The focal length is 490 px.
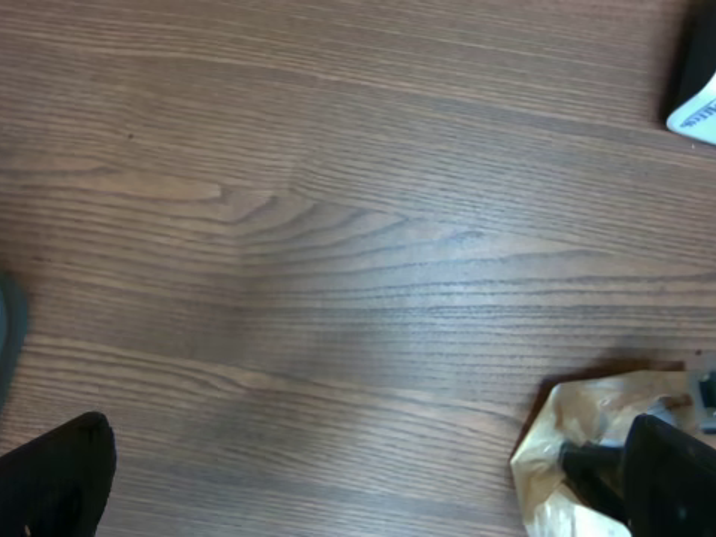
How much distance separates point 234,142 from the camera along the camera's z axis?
346 mm

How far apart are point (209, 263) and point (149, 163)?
8.3 cm

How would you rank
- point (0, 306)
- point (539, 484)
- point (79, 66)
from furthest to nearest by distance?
point (79, 66)
point (539, 484)
point (0, 306)

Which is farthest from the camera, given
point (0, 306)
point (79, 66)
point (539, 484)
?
point (79, 66)

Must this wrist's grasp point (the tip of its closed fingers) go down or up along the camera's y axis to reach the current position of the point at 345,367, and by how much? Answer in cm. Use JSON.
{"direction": "down", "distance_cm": 3.5}

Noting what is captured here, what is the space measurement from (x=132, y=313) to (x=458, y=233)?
23.6 centimetres

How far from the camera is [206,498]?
33.0 centimetres

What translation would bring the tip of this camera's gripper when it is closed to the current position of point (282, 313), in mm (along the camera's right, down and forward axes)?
(-53, -2, 244)

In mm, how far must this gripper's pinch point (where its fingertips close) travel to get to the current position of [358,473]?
262

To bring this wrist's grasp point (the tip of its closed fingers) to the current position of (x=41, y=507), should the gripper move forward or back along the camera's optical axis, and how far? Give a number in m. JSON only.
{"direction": "back", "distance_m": 0.019}

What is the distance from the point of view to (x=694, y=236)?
0.352m

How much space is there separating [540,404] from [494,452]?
0.047 m

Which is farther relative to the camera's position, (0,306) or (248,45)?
(248,45)

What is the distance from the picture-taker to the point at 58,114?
1.125 ft

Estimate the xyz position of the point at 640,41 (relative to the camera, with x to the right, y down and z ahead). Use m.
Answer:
(0.214, -0.172, 0.360)

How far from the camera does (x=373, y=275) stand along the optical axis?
0.343 m

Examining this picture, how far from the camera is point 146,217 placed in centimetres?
34.0

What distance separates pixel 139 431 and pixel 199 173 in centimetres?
18.3

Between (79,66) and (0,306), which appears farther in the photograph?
(79,66)

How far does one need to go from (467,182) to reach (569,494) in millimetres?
218

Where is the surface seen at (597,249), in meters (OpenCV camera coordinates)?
(0.174, -0.014, 0.349)

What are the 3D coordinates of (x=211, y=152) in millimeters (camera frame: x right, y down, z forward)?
(-104, -82, 345)

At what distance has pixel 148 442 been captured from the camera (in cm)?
33.1

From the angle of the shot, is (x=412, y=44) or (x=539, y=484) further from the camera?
(x=412, y=44)

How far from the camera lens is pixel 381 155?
34.8 cm

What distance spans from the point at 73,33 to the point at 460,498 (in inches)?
16.90

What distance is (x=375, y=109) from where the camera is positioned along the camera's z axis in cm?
35.0
